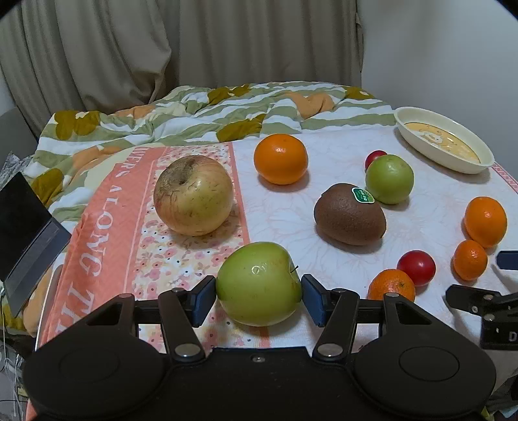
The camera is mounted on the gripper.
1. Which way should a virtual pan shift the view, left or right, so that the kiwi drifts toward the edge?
left
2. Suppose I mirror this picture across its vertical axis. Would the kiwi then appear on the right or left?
left
